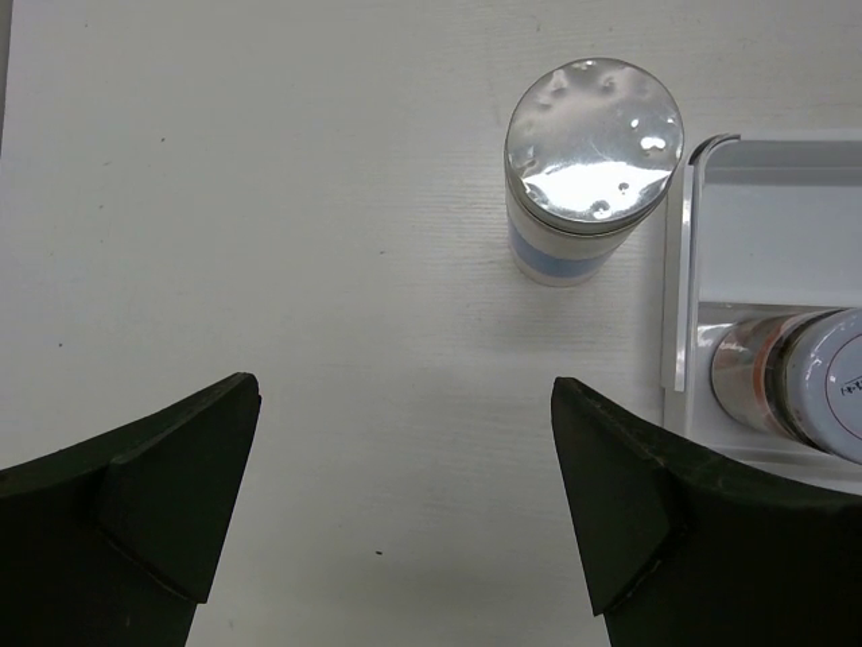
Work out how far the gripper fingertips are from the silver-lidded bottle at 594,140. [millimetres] approximately 102 millimeters
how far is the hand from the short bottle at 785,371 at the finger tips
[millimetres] approximately 163 millimeters
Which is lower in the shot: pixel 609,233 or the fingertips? the fingertips
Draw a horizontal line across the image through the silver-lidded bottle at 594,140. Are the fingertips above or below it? below
